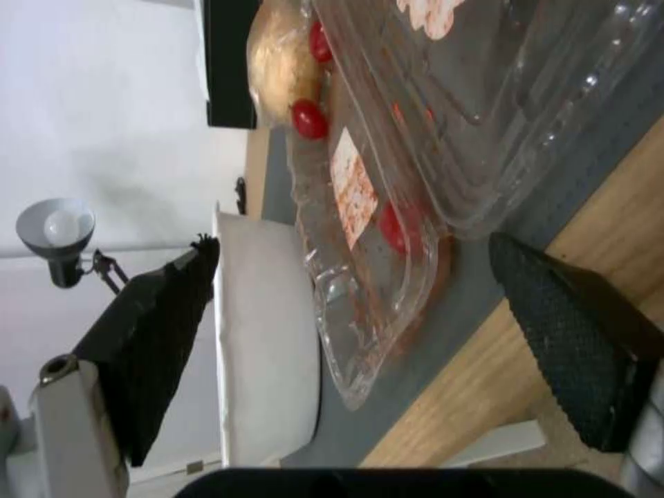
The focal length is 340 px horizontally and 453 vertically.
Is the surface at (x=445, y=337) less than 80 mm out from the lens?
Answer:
no
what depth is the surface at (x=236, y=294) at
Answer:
That's 294 mm.
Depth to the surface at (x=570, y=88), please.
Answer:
The camera is 100 mm from the surface at (x=570, y=88).
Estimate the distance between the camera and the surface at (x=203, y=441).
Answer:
Somewhere near 1070 mm.
